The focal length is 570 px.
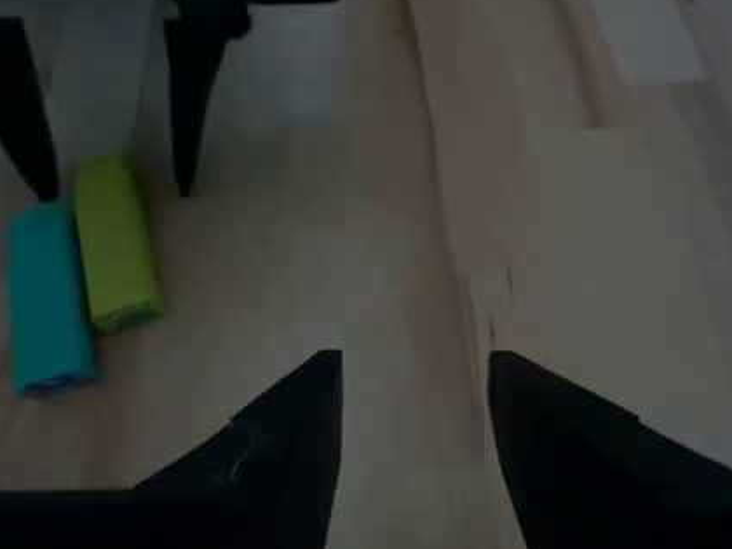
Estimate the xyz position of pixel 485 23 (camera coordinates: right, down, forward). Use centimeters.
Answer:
(6.1, -12.8, 28.9)

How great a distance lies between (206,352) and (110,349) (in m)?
0.037

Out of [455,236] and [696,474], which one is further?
[455,236]

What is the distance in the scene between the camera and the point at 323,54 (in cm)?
28.2

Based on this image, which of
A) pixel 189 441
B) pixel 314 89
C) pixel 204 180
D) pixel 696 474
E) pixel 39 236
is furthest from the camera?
pixel 314 89

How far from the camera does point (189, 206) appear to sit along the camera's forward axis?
24.3cm

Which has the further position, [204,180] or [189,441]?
[204,180]

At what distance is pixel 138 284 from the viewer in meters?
0.211

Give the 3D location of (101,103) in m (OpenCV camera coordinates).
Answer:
(-0.128, -0.083, 0.272)

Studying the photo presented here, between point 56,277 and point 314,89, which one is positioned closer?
point 56,277

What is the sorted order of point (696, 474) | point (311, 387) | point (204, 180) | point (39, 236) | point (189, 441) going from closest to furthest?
point (696, 474), point (311, 387), point (189, 441), point (39, 236), point (204, 180)

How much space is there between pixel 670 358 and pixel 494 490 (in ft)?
0.269

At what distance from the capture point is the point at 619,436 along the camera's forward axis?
0.228ft

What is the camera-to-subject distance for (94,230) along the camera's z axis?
221mm

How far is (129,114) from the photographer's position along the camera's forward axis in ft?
0.879

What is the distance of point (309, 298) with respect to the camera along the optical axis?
0.221m

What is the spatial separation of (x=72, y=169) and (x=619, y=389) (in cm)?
24.6

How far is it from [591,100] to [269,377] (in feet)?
0.631

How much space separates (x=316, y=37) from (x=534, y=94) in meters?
0.113

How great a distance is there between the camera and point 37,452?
7.74 inches

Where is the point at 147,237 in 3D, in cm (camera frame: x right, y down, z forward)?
(-8.8, -1.5, 22.8)

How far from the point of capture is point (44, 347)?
0.200m
